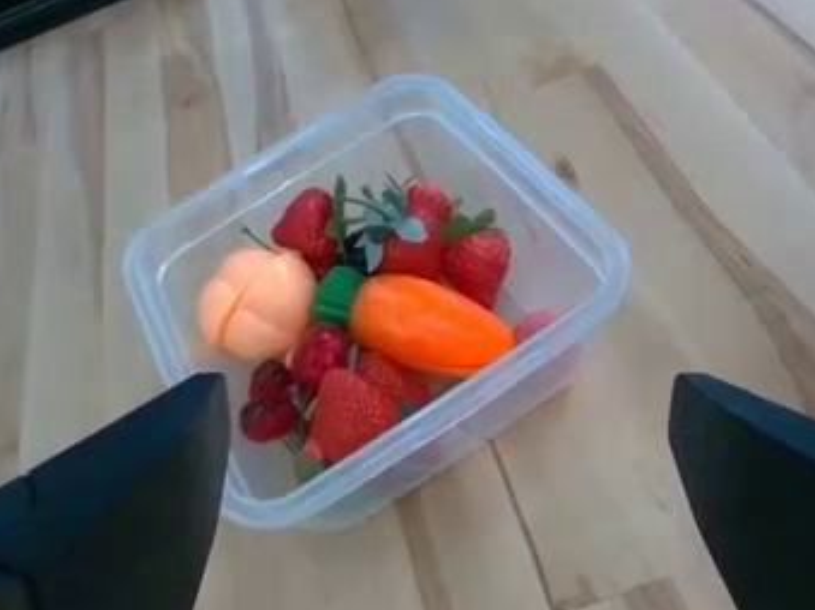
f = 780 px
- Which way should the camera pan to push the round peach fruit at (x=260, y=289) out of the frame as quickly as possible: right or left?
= right
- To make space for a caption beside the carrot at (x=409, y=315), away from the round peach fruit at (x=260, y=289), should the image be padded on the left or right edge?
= right
